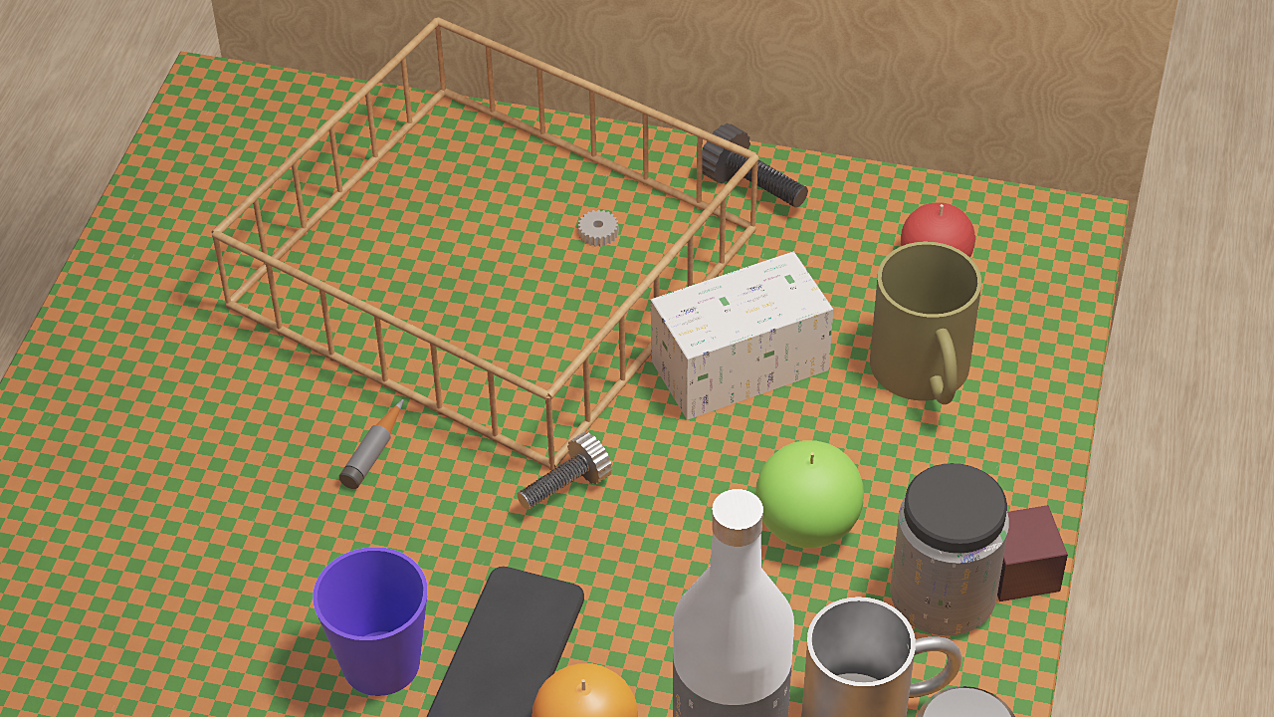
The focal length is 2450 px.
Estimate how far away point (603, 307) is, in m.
1.967
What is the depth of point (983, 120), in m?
2.147
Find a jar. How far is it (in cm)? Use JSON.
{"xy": [950, 549], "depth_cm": 167.4}
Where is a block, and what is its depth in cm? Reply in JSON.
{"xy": [1032, 555], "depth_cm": 174.2}
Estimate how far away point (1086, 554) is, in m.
2.834
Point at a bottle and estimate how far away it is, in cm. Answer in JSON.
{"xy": [733, 624], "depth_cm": 149.5}
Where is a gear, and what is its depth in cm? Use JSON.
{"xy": [598, 228], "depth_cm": 201.1}
